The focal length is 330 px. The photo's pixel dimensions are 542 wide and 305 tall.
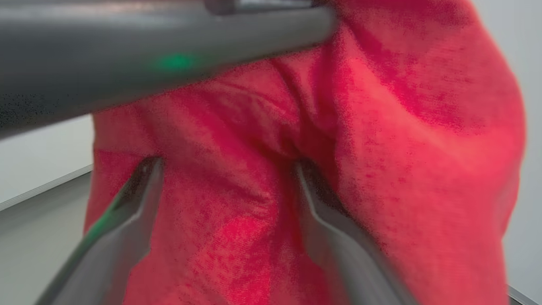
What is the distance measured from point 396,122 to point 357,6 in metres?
0.032

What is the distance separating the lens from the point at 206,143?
100 millimetres

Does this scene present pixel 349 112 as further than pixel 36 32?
Yes

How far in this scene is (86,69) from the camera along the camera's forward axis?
0.216 feet

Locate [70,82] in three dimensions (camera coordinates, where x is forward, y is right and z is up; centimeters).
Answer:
(6.5, -4.2, 1.5)

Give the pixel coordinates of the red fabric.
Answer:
[387, 100]

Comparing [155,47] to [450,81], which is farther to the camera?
[450,81]

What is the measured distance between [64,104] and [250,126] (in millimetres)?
52

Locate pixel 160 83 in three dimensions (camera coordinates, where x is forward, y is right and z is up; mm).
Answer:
(77, -26, 17)

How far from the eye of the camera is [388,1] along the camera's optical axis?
0.089 m

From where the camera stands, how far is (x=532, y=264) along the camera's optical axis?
0.622 metres

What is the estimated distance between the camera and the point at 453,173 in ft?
0.280

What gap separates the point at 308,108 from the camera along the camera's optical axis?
0.321 feet

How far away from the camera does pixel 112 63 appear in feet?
0.223

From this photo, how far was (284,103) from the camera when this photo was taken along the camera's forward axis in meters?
0.100

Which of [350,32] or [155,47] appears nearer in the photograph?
[155,47]
